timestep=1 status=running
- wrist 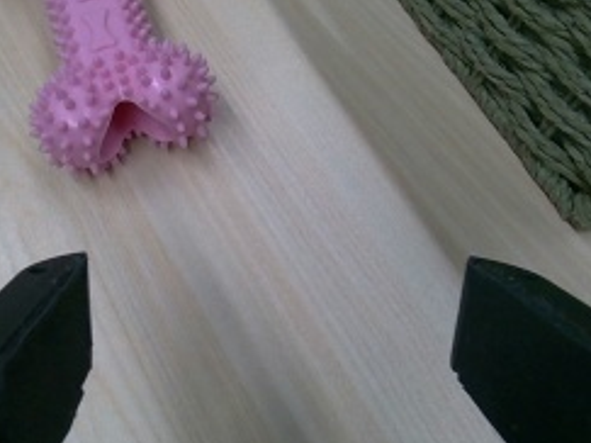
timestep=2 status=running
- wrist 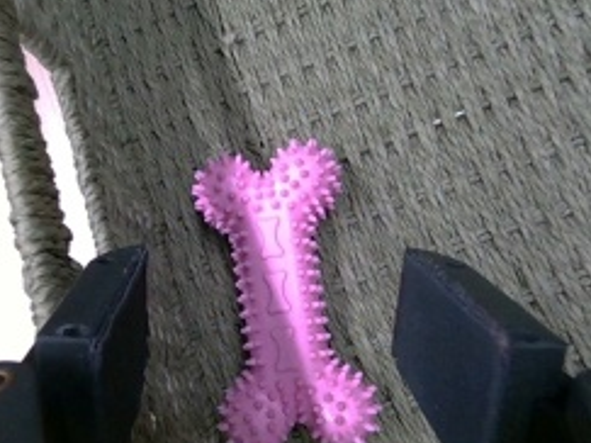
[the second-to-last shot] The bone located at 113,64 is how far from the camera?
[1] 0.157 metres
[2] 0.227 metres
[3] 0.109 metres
1
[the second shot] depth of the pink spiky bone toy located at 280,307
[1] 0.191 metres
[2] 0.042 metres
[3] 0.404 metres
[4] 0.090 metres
1
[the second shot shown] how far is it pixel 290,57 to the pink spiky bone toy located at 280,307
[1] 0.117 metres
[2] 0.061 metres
1
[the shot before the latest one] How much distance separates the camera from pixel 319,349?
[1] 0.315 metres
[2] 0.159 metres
2
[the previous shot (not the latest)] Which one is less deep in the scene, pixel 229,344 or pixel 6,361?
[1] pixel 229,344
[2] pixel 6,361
2
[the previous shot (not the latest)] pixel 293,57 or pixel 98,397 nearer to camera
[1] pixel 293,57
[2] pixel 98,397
2
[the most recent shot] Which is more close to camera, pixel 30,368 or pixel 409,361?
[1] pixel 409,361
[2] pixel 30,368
2
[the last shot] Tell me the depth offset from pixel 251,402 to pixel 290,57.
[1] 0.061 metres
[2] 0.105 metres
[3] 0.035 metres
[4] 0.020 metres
1
